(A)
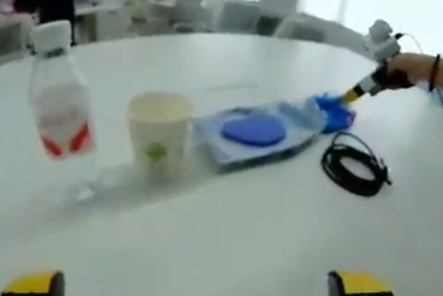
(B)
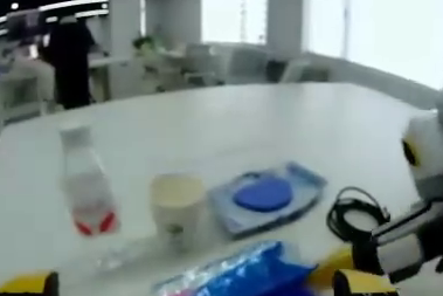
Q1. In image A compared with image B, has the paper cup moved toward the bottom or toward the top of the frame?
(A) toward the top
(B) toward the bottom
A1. (A)

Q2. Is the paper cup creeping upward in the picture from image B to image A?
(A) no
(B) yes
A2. (B)

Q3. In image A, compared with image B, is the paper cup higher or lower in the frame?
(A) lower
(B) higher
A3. (B)

